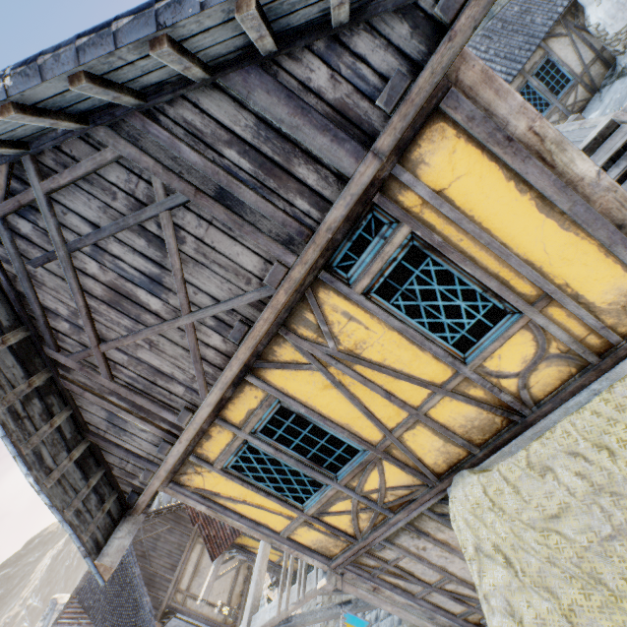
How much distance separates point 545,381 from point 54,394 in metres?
5.14

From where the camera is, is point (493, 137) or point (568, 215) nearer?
point (493, 137)

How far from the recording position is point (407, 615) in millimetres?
5314

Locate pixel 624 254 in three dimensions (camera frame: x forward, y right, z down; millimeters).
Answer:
(2599, 2572, -489)

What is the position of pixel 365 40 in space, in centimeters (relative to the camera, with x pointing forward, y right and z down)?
(200, 33, -173)

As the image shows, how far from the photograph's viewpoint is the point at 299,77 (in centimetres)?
211

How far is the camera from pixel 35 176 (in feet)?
8.22

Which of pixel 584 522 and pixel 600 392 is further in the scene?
pixel 600 392

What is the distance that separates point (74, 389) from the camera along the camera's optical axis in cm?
342

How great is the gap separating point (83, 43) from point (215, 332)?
6.88 ft

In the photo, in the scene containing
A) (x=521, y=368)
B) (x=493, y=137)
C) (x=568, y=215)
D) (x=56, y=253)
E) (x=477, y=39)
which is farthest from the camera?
(x=477, y=39)

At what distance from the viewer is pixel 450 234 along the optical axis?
2.69m

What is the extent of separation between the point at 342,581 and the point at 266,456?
266 cm

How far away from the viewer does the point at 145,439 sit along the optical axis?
3697 mm

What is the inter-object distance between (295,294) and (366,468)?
244 centimetres

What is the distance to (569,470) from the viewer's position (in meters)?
2.70

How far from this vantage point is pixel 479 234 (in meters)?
2.63

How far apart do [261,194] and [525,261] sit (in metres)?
2.30

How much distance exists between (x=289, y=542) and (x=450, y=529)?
90.3 inches

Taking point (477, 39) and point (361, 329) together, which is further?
point (477, 39)

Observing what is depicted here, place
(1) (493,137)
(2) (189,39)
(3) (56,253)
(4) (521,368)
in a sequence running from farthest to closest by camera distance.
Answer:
(4) (521,368) → (3) (56,253) → (1) (493,137) → (2) (189,39)

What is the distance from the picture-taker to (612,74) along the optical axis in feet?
34.3

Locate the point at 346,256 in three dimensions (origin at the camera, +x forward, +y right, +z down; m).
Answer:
(2.84, 0.30, -0.52)
